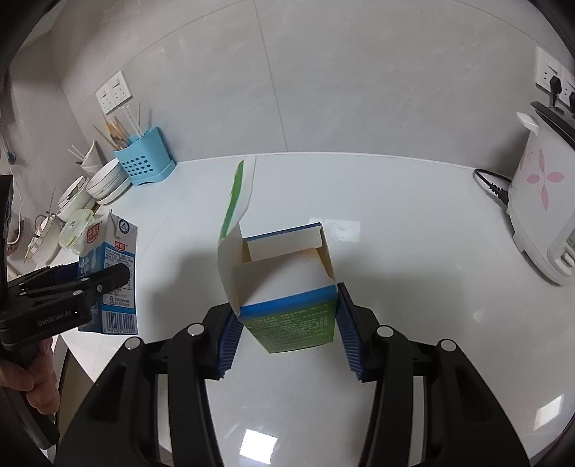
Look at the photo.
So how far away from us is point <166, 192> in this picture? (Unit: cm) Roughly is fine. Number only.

45

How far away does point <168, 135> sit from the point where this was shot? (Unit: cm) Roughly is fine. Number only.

46

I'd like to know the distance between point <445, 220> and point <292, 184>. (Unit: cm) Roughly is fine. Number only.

25

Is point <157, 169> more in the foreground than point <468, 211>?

No.

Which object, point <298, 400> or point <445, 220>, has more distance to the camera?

point <445, 220>

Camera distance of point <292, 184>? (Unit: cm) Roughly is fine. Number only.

37

